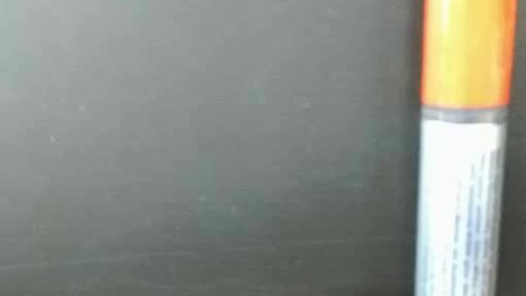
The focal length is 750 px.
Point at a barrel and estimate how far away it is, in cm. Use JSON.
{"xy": [455, 285], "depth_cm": 17.0}
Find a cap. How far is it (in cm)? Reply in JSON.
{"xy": [468, 11], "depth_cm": 15.0}
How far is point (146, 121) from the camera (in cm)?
17.4
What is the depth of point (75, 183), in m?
0.180
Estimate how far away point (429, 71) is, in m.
0.159
